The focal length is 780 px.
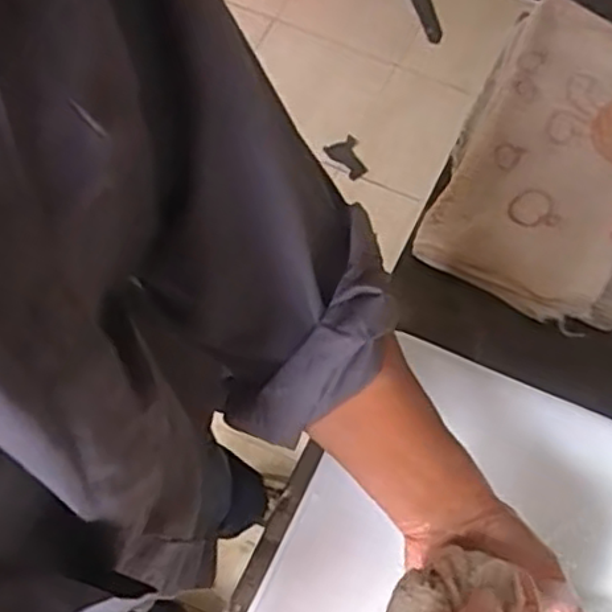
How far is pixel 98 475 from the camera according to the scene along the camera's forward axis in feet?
0.842

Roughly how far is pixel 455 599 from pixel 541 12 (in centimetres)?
76.1

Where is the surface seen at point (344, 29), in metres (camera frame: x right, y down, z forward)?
(0.108, -0.719, 2.146)

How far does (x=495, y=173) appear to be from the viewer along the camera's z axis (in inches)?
32.44

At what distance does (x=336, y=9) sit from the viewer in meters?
2.169

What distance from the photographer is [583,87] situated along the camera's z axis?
93.5 cm

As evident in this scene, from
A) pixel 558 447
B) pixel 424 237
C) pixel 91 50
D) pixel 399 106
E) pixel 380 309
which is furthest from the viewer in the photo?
pixel 399 106

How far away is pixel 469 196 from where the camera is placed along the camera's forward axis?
0.807 m

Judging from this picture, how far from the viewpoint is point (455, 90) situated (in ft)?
6.704

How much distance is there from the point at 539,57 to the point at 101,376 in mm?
830

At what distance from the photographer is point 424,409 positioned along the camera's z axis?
0.479 meters

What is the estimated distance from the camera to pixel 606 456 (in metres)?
0.587

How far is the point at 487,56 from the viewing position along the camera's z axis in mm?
2119

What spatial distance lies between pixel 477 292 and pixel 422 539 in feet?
1.234

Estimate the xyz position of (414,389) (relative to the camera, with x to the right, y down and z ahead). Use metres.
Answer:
(0.067, 0.051, 0.470)

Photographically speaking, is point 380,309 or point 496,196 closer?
point 380,309

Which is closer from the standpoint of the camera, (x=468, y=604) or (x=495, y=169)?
(x=468, y=604)

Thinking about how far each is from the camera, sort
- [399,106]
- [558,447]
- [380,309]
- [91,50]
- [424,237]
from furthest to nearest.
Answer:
[399,106], [424,237], [558,447], [380,309], [91,50]

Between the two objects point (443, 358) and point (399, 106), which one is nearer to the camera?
point (443, 358)

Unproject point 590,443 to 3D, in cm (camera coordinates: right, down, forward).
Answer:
(22.5, 10.8, 59.1)

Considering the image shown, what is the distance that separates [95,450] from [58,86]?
109 millimetres

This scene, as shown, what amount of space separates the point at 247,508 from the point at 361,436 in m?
0.894

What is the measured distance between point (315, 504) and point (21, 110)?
407mm
